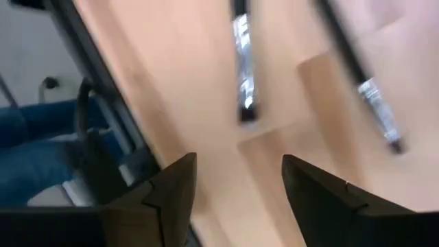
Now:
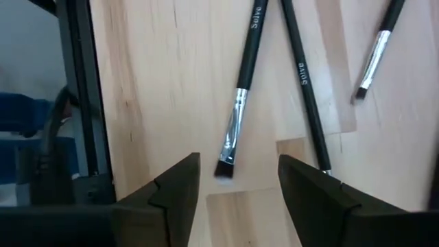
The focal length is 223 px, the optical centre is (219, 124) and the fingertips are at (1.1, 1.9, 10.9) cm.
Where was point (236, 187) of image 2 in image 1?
[265, 127]
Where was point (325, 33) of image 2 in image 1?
out of view
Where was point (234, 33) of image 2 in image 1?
out of view
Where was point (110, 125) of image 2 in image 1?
[131, 102]
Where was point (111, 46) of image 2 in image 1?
[102, 27]
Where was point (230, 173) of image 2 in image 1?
[254, 116]
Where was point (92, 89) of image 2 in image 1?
[102, 73]
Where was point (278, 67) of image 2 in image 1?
out of view
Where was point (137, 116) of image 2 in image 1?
[149, 87]
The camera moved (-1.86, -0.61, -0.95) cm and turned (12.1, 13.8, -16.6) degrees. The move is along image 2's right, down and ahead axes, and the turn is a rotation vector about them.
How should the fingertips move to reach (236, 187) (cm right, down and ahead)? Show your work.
Same point in image 1: (265, 127)
Lens distortion: small
With the camera's turn undone = (265, 127) rotated by (-12.1, -13.8, 16.6) degrees = (202, 180)
Disparity in x = 202 − 236 = -34 px
Pixels from centre = 202 − 219 = -17 px
Depth = (focal length × move right − pixels from centre × move ahead) / disparity = (223 × (-1.86) − (-17) × (-0.95)) / (-34) = (-414.78 − 16.15) / (-34) = -430.93 / (-34) = 12.7 cm
Right of the camera = (x − centre x) × depth / focal length = (236 − 219) × 12.7 / 223 = 1.0 cm
Down from the camera = (y − centre y) × depth / focal length = (187 − 124) × 12.7 / 223 = 3.6 cm
Offset = (right, down, depth) − fingertips = (1.0, 3.6, 12.7) − (1.1, 1.9, 10.9) = (-0.1, 1.7, 1.8) cm
Is that point where the fingertips would close? no
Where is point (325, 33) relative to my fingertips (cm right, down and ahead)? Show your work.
Same point in image 1: out of view, so can't triangulate
Estimated depth ≈ 11.9 cm
Right of the camera = (x − centre x) × depth / focal length = (325 − 219) × 11.9 / 223 = 5.7 cm
Down from the camera = (y − centre y) × depth / focal length = (33 − 124) × 11.9 / 223 = -4.9 cm
Offset = (right, down, depth) − fingertips = (5.7, -4.9, 11.9) − (1.1, 1.9, 10.9) = (4.6, -6.8, 1.0) cm
Is that point where the fingertips would close? no
